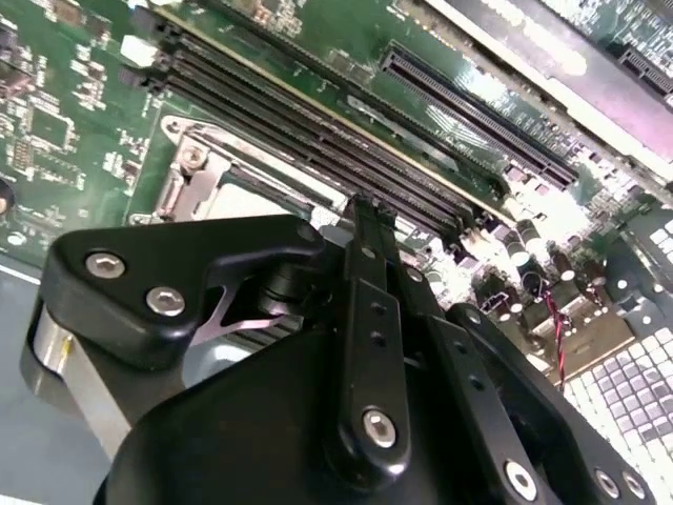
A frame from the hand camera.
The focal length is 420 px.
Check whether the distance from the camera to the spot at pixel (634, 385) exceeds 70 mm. yes
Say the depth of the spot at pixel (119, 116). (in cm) 16.7 cm.
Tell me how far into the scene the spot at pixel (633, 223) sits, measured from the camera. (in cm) Depth: 18.1 cm.
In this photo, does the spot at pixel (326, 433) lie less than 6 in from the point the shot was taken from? yes
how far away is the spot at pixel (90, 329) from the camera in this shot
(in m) It's about 0.069 m away.
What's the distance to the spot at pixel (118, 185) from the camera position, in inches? About 7.4 in.
